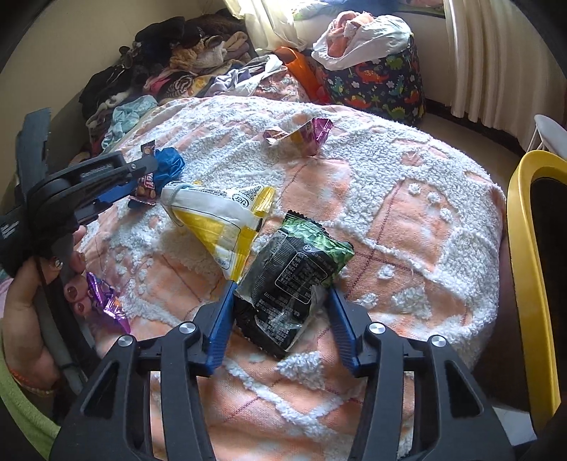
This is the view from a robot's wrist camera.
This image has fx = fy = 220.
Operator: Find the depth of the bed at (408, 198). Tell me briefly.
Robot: The bed at (408, 198) has a depth from the camera of 5.0 in.
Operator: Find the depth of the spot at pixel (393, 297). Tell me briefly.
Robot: The spot at pixel (393, 297) has a depth from the camera of 3.9 in.
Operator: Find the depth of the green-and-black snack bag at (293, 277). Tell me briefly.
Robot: The green-and-black snack bag at (293, 277) has a depth from the camera of 3.9 in.
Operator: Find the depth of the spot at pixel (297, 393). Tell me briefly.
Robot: The spot at pixel (297, 393) has a depth from the camera of 3.3 in.
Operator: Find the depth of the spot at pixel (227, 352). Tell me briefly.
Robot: The spot at pixel (227, 352) has a depth from the camera of 4.1 in.
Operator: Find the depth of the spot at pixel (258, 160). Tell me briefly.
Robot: The spot at pixel (258, 160) has a depth from the camera of 7.8 in.
